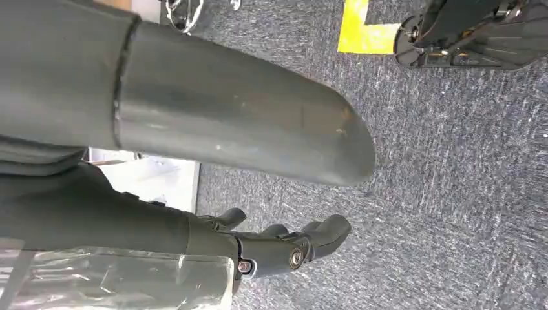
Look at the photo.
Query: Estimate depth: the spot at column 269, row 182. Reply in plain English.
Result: About 36.8in.
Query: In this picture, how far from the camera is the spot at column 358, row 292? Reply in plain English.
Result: That's 28.8in.
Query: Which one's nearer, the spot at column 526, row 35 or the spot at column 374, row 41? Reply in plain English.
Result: Closer: the spot at column 526, row 35
